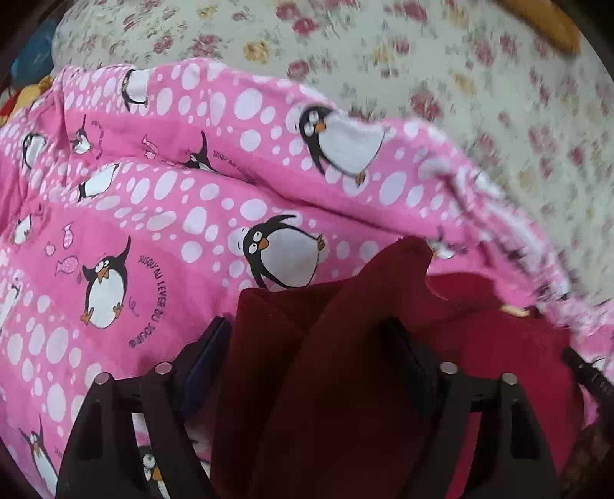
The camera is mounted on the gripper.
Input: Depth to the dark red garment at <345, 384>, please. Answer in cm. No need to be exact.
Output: 9 cm
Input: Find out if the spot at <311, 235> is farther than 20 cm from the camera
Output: Nope
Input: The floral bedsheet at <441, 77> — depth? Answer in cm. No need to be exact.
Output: 13 cm
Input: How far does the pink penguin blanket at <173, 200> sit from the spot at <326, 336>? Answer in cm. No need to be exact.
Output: 13 cm
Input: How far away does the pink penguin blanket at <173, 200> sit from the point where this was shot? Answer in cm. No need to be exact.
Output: 14 cm
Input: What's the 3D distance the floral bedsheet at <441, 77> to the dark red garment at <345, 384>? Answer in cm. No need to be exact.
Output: 22 cm
